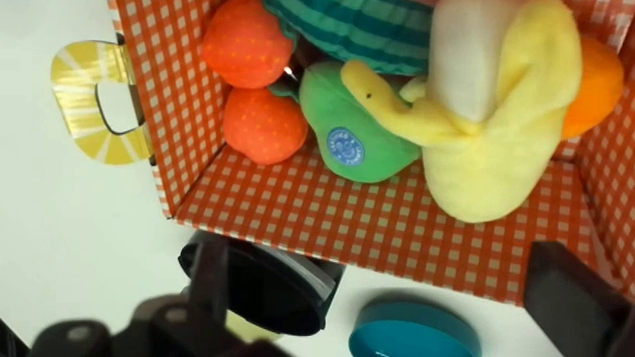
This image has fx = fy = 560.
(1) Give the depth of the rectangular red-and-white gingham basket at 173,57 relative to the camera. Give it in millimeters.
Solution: About 303 millimeters.
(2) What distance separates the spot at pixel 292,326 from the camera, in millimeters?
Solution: About 416 millimeters.
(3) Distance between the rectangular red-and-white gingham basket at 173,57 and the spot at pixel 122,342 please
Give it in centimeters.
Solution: About 22.0 centimeters.
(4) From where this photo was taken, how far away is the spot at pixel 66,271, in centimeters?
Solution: About 64.7 centimeters.
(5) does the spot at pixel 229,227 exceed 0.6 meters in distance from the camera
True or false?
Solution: False.
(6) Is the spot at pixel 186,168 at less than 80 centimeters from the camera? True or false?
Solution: True.
